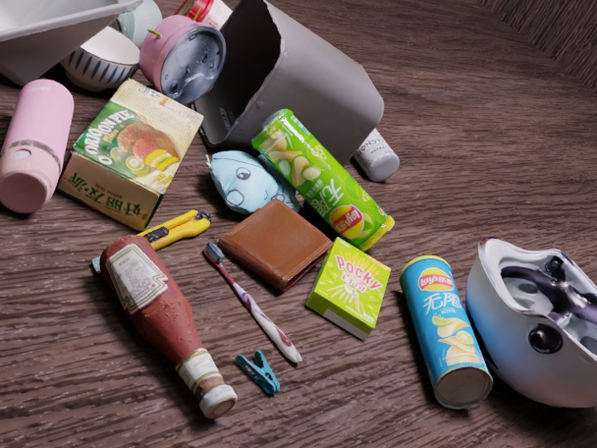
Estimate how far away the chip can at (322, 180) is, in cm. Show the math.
Opposite edges: (264, 122), (378, 241)
True size across the view: about 22.2 cm
Size in the image = sqrt((378 - 264)^2 + (241 - 122)^2) = 165 px
Focal length: about 900 px
Depth = focal length * true size / size in the image = 900 * 22.2 / 165 = 121.1 cm
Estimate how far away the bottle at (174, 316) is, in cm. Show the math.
Opposite edges: (115, 241), (223, 414)
True size across the view: about 19.8 cm
Size in the image = sqrt((223 - 115)^2 + (414 - 241)^2) = 204 px
Depth = focal length * true size / size in the image = 900 * 19.8 / 204 = 87.4 cm
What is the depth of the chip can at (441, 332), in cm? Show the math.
Opposite edges: (413, 259), (470, 408)
True size across the view: about 19.9 cm
Size in the image = sqrt((470 - 413)^2 + (408 - 259)^2) = 160 px
Depth = focal length * true size / size in the image = 900 * 19.9 / 160 = 111.9 cm
